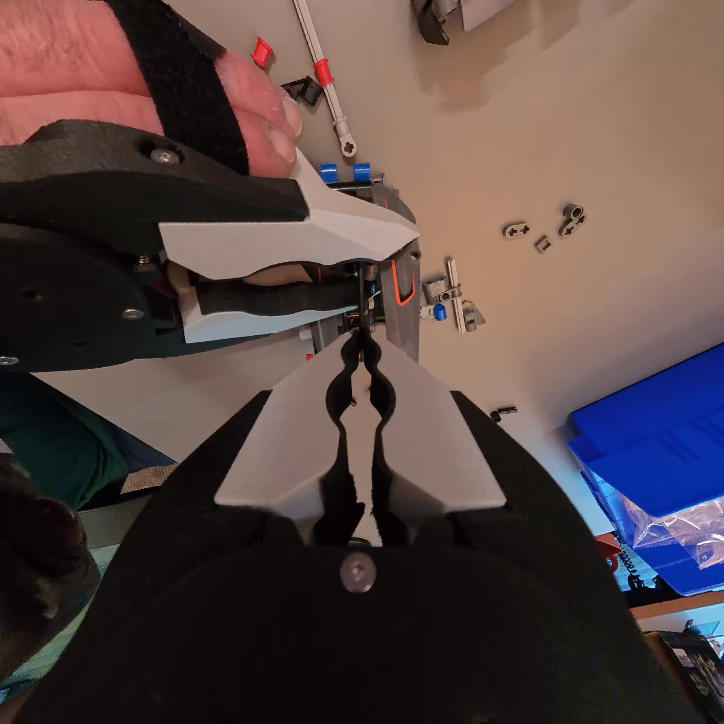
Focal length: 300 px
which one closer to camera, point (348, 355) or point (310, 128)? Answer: Point (348, 355)
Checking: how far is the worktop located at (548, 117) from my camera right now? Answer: About 0.155 metres
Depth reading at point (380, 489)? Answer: About 0.077 metres
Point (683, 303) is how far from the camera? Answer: About 0.224 metres
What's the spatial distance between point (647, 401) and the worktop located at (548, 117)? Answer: About 0.232 metres
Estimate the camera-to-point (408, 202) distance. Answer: About 0.174 metres
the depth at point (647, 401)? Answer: About 0.251 metres
